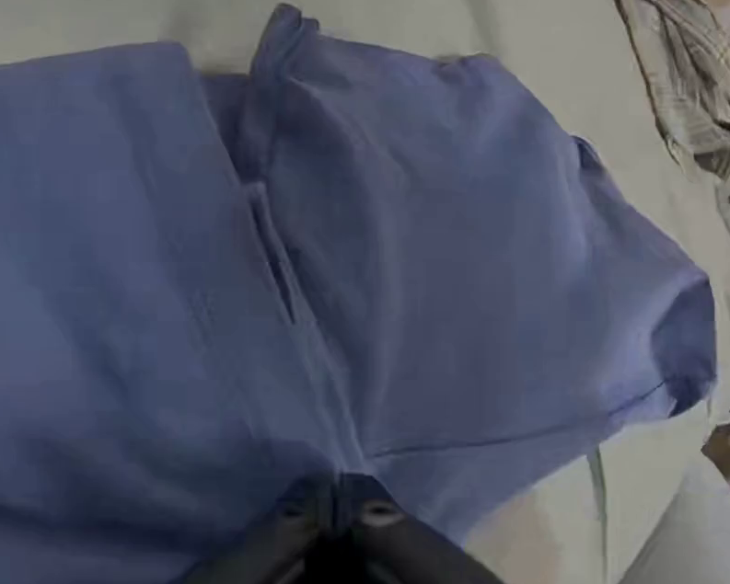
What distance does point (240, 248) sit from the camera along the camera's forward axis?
0.133 meters

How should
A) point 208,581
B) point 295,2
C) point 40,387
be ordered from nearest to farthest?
point 208,581 → point 40,387 → point 295,2

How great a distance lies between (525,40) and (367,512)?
0.329 metres

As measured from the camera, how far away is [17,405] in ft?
0.306

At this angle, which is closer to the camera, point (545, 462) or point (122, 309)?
point (122, 309)

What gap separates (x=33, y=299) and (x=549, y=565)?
0.688 feet

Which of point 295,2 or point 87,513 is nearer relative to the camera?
point 87,513

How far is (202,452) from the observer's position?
0.372 ft

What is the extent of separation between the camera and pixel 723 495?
12.20 inches

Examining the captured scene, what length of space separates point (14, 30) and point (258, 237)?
0.097 meters

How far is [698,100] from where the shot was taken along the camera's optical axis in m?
0.565

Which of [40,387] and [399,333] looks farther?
[399,333]

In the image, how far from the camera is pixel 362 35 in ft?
0.681

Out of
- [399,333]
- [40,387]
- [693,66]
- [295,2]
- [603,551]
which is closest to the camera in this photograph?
[40,387]

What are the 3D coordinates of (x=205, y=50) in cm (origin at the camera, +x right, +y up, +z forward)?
(-5.2, 8.0, 15.6)

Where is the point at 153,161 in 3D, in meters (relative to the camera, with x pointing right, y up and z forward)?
(-0.056, 0.034, 0.127)

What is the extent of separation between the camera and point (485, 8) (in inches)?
11.74

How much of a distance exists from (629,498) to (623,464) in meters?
0.020

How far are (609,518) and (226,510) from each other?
201mm

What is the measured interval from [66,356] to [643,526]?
0.944 ft

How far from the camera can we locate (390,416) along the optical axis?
14.6 centimetres

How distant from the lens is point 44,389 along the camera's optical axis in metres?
0.098

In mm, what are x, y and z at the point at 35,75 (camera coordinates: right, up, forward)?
(-86, 56, 111)
